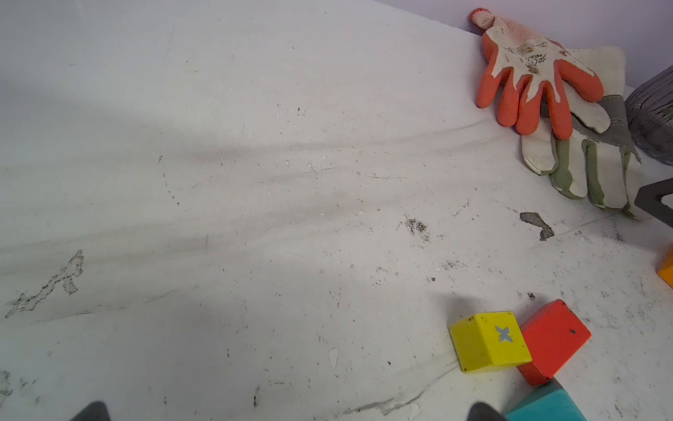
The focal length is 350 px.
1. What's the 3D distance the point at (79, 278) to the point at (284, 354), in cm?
Approximately 12.9 cm
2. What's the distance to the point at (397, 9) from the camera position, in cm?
Approximately 47.1 cm
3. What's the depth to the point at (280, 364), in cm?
Approximately 20.4 cm
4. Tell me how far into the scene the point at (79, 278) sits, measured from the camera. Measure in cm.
Approximately 19.0 cm
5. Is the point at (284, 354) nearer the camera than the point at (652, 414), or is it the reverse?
The point at (284, 354)
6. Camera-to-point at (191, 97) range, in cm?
Approximately 29.0 cm
